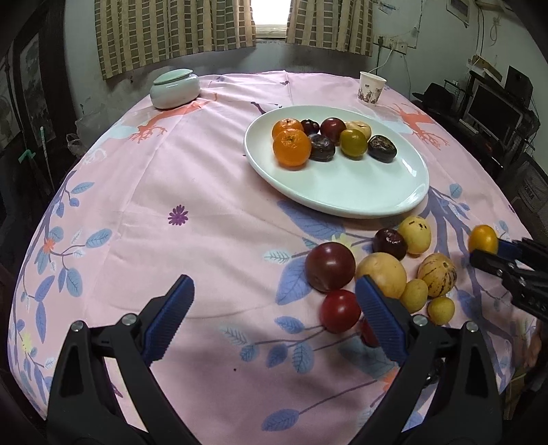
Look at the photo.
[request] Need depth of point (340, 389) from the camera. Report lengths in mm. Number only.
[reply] 107
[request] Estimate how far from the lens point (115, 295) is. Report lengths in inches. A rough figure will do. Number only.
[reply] 6
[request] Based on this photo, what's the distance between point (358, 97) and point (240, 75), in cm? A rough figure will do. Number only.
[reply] 39
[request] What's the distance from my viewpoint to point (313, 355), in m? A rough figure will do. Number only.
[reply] 0.13
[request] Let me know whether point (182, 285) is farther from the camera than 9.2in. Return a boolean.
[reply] false
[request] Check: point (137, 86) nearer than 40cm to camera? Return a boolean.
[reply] false
